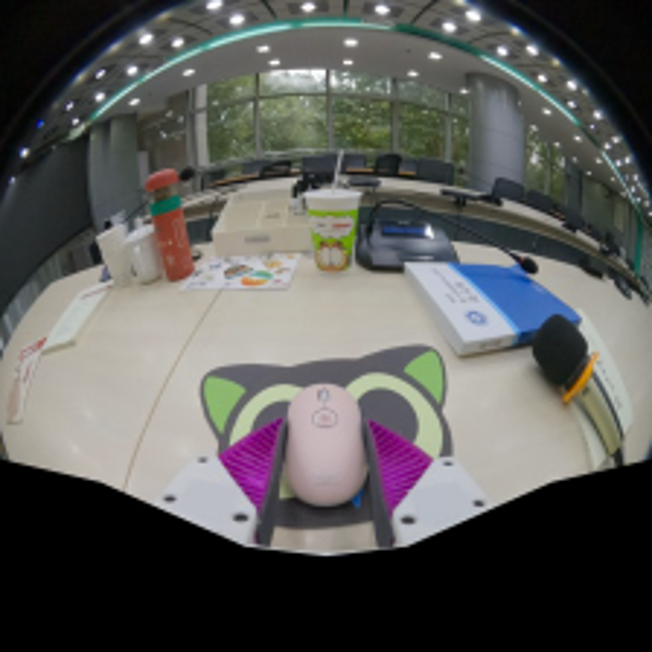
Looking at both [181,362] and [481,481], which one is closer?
[481,481]

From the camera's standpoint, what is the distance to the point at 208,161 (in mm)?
3995

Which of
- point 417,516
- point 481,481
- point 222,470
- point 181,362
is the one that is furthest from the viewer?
point 181,362

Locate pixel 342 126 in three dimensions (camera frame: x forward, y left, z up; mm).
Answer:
(3850, -305, 3894)

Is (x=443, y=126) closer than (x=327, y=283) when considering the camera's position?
No

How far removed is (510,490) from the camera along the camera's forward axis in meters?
0.13

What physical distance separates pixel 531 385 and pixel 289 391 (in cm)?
27.6

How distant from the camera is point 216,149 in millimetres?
3865

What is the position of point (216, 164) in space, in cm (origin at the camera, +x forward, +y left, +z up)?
(405.2, 222.8, 326.7)

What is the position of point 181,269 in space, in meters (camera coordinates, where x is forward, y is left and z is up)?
(0.428, 0.280, 0.108)

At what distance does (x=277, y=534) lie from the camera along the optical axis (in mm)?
129

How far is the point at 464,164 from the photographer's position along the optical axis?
415.6 centimetres

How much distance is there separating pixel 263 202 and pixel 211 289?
250mm

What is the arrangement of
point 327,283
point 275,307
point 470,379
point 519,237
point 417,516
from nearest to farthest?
point 417,516 → point 470,379 → point 275,307 → point 327,283 → point 519,237

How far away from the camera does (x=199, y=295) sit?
38.7 cm

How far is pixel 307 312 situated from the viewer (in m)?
0.34

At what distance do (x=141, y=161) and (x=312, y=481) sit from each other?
5.97m

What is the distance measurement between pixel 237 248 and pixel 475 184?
13.565 ft

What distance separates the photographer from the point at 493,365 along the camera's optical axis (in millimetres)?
250

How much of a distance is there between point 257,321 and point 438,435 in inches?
9.88

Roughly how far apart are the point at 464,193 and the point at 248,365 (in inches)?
68.71

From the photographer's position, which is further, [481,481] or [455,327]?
[455,327]

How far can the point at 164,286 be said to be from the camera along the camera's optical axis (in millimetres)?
421
